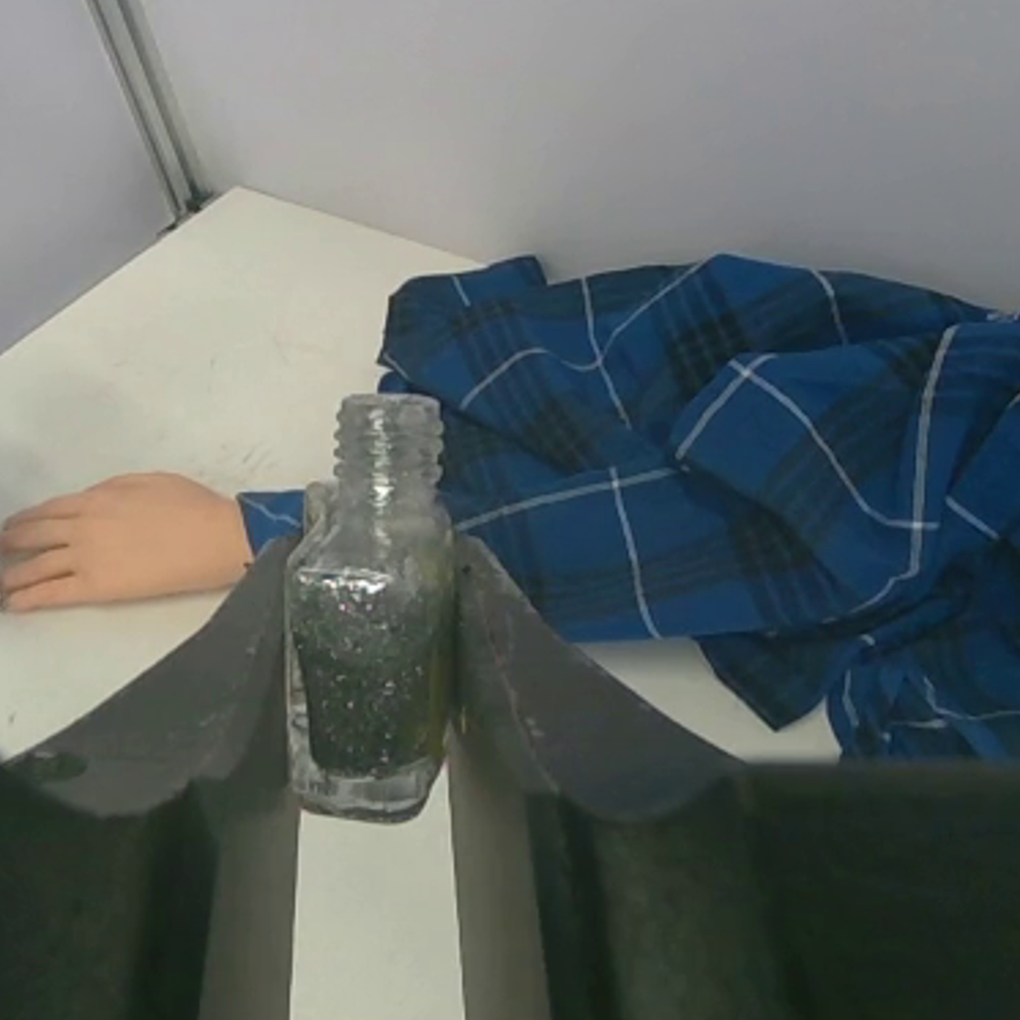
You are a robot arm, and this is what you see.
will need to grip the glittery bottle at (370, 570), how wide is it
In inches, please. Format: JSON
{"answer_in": 0.7}
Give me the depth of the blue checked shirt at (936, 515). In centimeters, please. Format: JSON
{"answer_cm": 42.6}
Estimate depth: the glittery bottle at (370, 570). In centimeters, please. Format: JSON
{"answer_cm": 10.8}
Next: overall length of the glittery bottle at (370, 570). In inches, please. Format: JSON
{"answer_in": 1.8}
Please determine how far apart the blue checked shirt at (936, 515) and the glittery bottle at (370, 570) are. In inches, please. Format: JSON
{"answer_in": 15.3}
